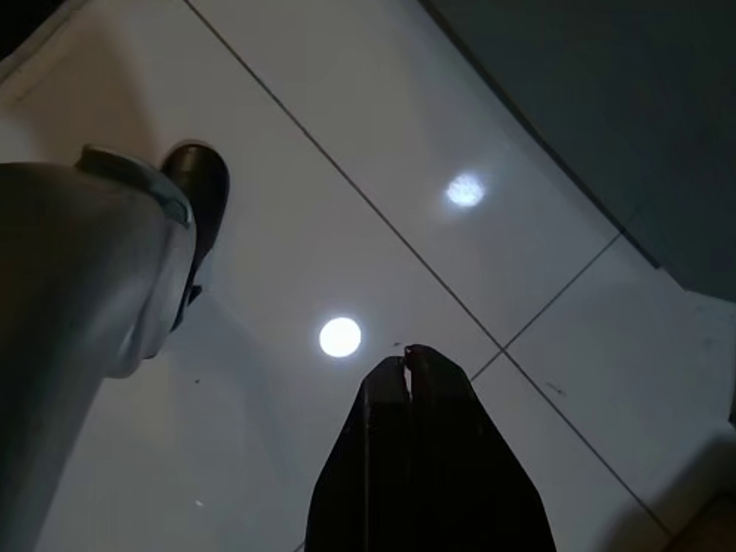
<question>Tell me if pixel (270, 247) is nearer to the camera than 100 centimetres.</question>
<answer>yep</answer>
